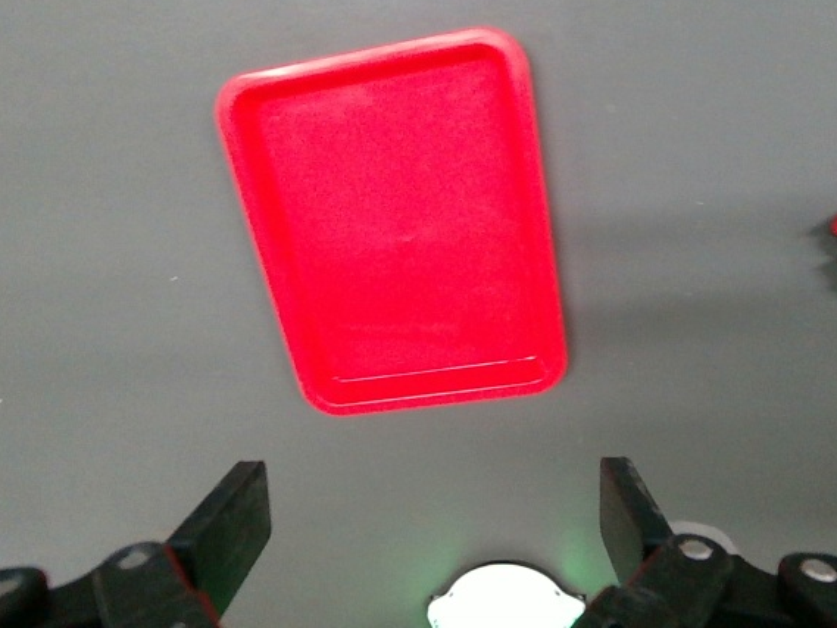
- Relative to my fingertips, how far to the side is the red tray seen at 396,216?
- Around 6.1 centimetres left.
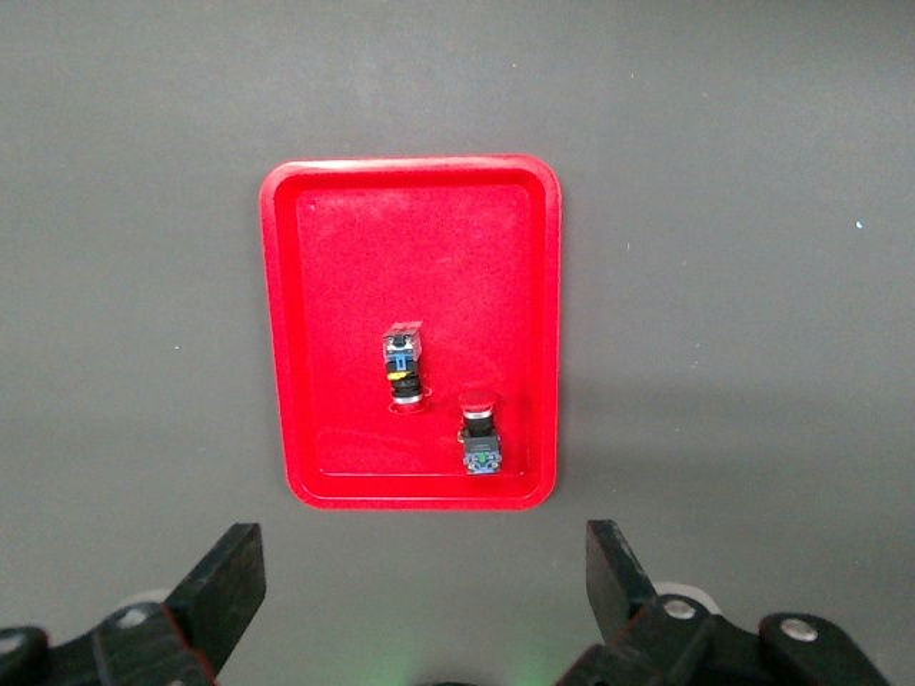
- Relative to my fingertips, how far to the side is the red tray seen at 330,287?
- Around 11.5 centimetres left.
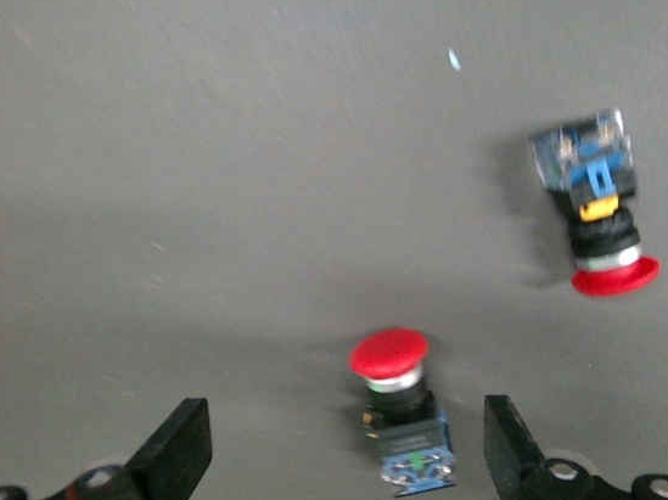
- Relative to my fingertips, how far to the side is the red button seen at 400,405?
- Around 2.1 centimetres right.
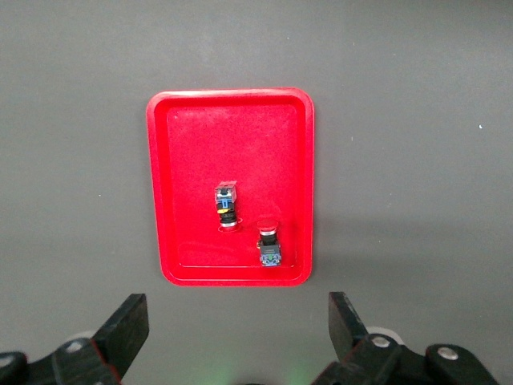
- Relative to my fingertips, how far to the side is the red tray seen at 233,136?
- Around 3.3 centimetres left.
